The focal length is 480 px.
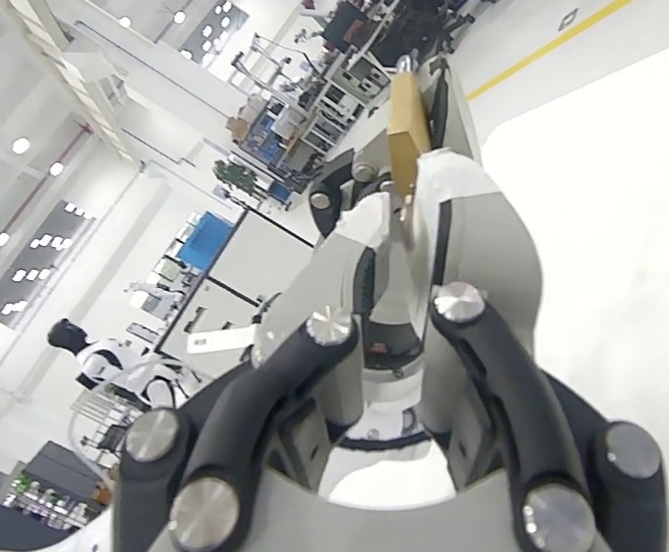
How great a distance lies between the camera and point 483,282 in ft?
0.324

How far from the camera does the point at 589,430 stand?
0.248ft

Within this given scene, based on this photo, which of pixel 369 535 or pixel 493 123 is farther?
pixel 493 123

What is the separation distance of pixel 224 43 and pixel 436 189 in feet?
21.203

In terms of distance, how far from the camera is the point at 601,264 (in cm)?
40.0

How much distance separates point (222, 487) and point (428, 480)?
1.530ft

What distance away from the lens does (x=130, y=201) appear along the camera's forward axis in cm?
606.9

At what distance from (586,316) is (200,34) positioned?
639.0 cm

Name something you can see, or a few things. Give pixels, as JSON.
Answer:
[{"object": "key", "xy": [406, 215]}]

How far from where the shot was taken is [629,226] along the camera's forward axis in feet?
1.270

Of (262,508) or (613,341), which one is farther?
(613,341)

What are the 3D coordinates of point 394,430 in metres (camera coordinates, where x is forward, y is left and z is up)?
(0.286, -0.035, -0.086)

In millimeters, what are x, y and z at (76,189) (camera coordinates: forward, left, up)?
(5984, 3201, 1066)

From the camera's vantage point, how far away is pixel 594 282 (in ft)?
1.309

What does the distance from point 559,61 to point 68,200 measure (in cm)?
579.0

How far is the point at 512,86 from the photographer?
2553 millimetres

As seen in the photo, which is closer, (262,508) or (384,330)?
(262,508)

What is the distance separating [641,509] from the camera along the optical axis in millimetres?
66
